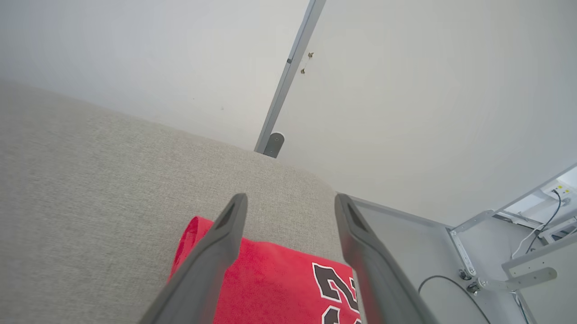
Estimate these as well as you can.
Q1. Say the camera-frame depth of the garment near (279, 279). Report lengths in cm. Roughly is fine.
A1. 22 cm

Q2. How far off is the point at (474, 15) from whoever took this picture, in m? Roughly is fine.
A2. 0.47 m

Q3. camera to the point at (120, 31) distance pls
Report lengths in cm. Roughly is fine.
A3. 41 cm

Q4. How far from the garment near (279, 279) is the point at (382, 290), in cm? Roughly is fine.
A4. 18 cm

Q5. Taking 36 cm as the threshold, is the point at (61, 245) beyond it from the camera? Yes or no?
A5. no

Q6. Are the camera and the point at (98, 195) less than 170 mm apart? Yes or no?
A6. no

